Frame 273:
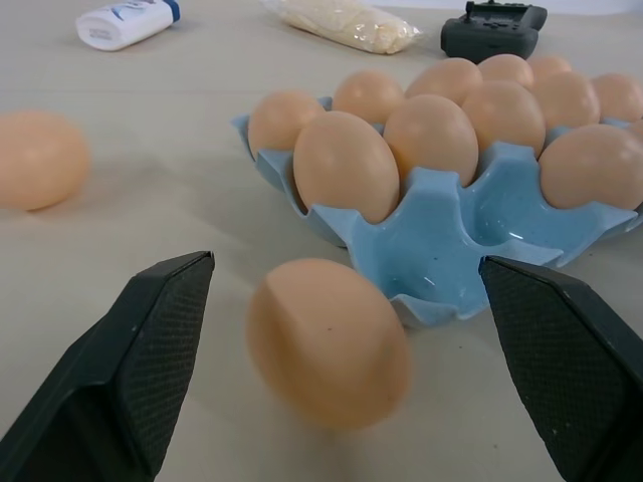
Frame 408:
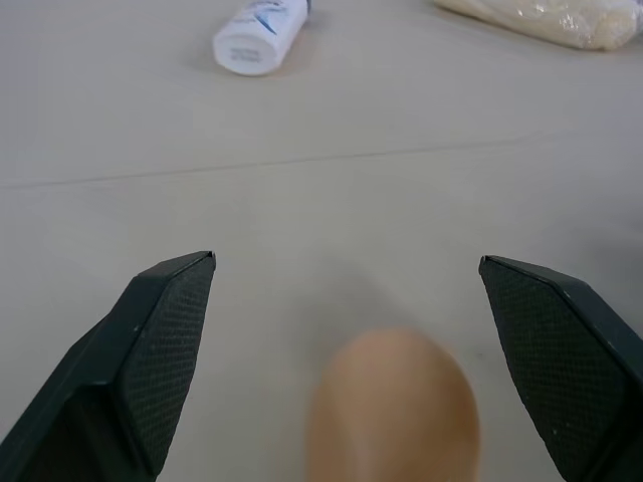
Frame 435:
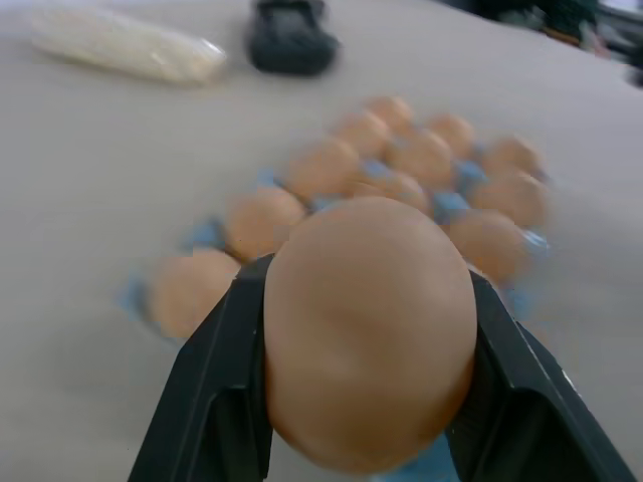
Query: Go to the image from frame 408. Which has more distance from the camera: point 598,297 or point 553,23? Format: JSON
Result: {"value": "point 553,23"}
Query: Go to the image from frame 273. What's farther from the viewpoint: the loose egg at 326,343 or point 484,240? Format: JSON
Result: {"value": "point 484,240"}
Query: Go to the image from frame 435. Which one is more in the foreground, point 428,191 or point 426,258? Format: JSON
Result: {"value": "point 426,258"}
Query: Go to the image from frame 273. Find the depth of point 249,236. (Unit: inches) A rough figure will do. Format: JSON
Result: {"value_in": 7}
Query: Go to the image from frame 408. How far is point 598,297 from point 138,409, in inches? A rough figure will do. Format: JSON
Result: {"value_in": 3}
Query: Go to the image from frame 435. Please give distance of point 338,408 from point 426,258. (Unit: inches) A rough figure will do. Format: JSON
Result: {"value_in": 1}
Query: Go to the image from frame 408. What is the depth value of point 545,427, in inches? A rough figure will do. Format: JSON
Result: {"value_in": 3}
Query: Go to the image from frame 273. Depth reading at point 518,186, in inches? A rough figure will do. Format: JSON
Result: {"value_in": 7}
